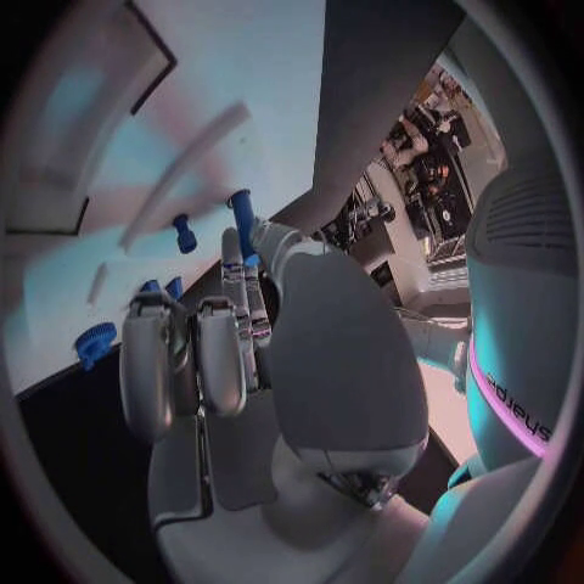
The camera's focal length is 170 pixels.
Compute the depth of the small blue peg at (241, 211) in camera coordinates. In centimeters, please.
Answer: 12.0 centimeters, roughly.
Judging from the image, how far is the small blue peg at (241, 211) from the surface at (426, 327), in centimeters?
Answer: Around 46.6 centimeters.
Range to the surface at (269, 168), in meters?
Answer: Approximately 0.126 meters.
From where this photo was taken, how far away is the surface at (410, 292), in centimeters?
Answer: Its depth is about 263.2 centimeters.
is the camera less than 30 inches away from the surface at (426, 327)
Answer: yes
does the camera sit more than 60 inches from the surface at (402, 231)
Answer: yes
